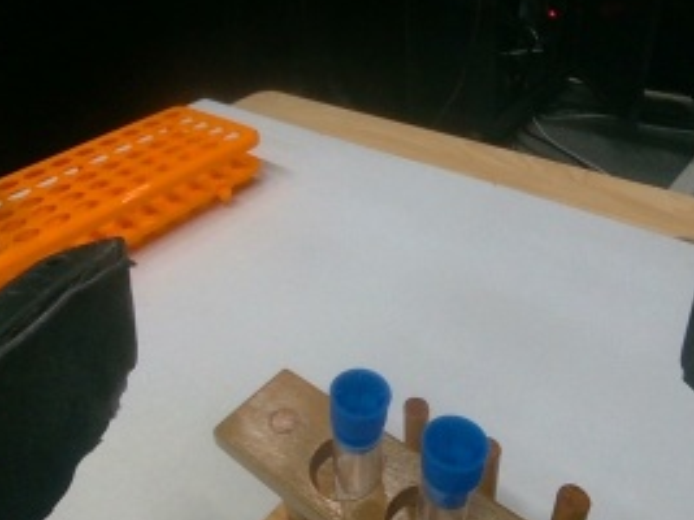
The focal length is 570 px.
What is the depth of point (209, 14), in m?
1.37
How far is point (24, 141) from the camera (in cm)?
104.2
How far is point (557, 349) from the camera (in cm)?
31.5
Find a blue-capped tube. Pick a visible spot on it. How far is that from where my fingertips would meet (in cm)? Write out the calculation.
Where the fingertips would meet: pixel (394, 261), depth ≈ 11.2 cm
Blue-capped tube: pixel (359, 393), depth ≈ 14.9 cm
Ahead = object depth − fingertip depth = 14.9 − 11.2 = 3.7 cm
Right of the fingertips ≈ -0.6 cm
Down from the fingertips ≈ 3.7 cm
Distance = √(ahead² + right² + down²) = √(3.7² + (-0.6)² + 3.7²) = 5.3 cm
